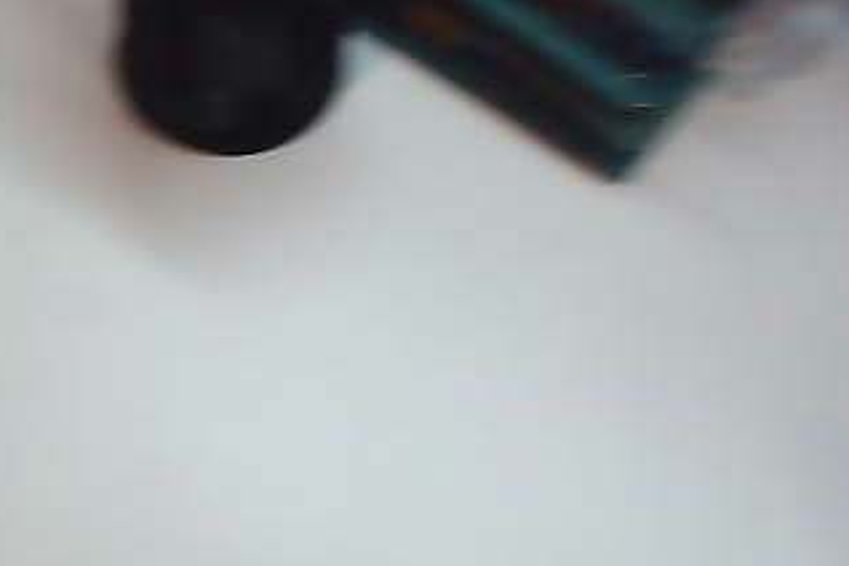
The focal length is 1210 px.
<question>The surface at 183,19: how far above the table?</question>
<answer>Its height is 5 centimeters.</answer>
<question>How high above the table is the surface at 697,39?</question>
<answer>Its height is 4 centimeters.</answer>
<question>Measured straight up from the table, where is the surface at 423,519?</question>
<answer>It's 0 centimeters up.</answer>
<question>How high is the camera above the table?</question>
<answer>The camera is at 35 centimeters.</answer>
